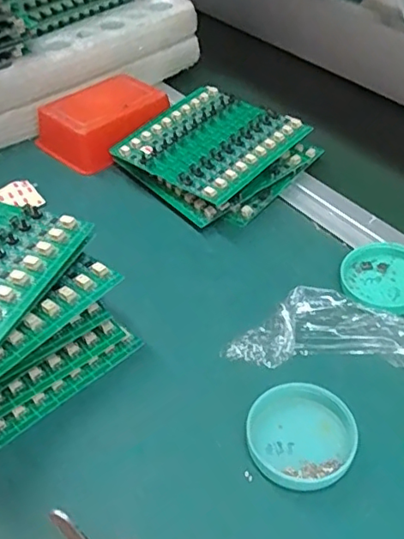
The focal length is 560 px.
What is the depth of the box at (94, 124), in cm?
57.6
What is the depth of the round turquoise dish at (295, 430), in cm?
33.5
